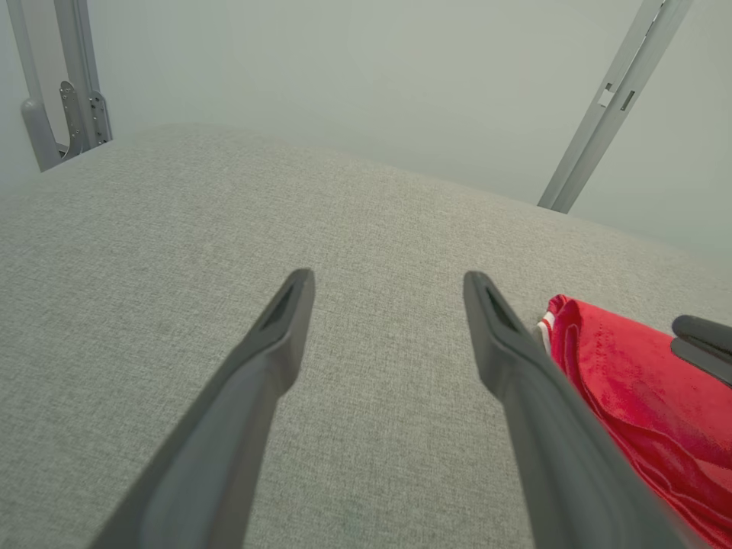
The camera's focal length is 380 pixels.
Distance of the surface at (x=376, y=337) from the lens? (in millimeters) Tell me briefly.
The camera sees the surface at (x=376, y=337) at a depth of 237 mm.

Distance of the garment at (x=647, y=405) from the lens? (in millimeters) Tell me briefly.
The camera sees the garment at (x=647, y=405) at a depth of 202 mm.

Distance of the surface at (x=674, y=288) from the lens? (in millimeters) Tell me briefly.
The camera sees the surface at (x=674, y=288) at a depth of 359 mm.

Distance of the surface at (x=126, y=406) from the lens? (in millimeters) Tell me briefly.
The camera sees the surface at (x=126, y=406) at a depth of 179 mm.

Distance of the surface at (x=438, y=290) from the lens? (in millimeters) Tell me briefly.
The camera sees the surface at (x=438, y=290) at a depth of 280 mm.

